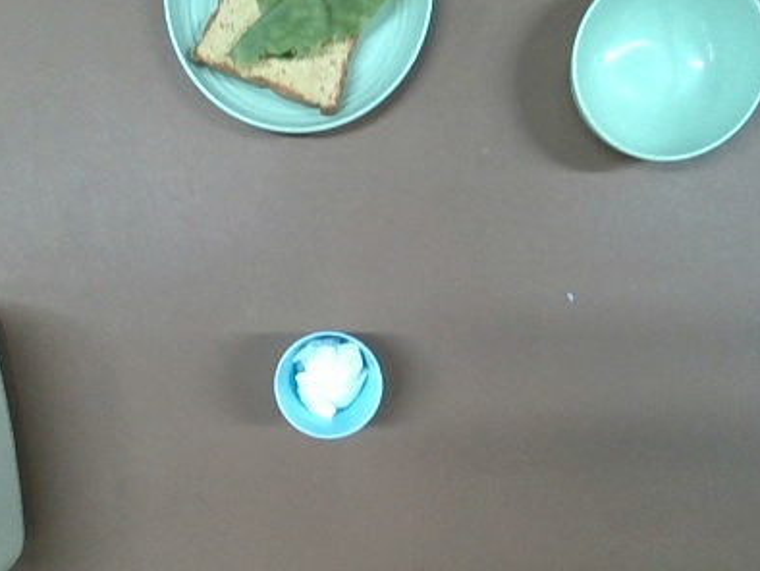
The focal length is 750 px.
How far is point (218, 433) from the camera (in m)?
0.629
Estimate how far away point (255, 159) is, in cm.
59.3
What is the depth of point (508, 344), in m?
0.603
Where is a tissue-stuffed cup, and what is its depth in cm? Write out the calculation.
Location: (328, 379)
Edge pixels: (275, 395), (381, 374)
Size in pixels = √((381 - 275)² + (395 - 374)²) = 108 px
Real size ≈ 8.4 cm
Distance = focal length × real size / size in pixels = 750 × 8.4 / 108 = 58.3 cm
